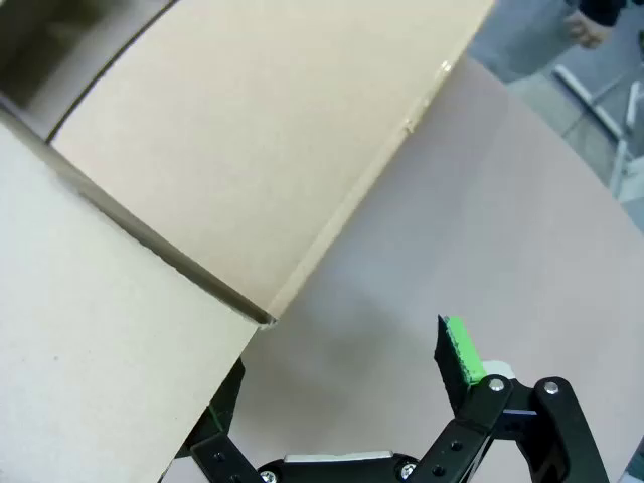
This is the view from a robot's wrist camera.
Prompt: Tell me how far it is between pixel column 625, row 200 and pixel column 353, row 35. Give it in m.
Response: 1.798 m.

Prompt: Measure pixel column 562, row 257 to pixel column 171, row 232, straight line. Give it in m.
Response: 0.311 m.

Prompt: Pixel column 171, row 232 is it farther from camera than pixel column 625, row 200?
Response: No.

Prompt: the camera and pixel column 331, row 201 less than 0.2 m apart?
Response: Yes.

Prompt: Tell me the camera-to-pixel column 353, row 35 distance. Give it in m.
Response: 0.147 m.

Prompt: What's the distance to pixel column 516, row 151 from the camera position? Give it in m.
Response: 0.286 m.

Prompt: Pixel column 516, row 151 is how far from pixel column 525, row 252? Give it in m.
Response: 0.090 m.

